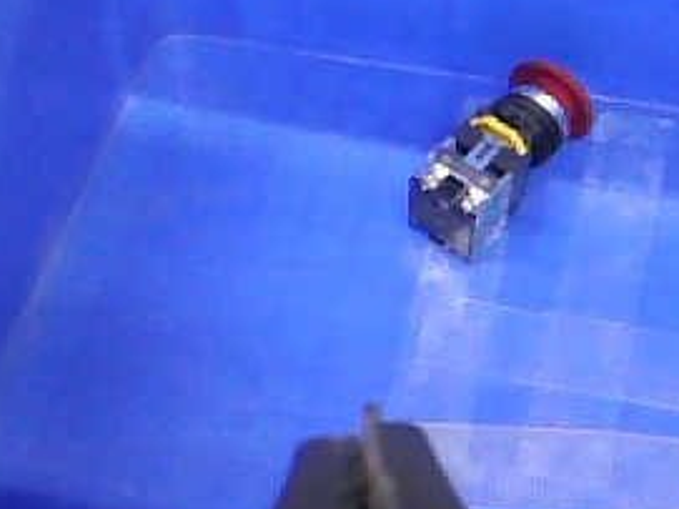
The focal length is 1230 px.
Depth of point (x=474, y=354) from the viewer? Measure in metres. 0.445 m from the camera.
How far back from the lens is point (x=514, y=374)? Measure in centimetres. Its depth is about 44.0 cm.
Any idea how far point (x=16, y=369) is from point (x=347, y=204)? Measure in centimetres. The distance is about 13.9 cm.
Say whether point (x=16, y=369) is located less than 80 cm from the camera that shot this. yes
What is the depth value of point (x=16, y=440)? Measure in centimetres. Looks like 42.4 cm.
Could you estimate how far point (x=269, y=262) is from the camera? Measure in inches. Somewhere near 18.5 in.
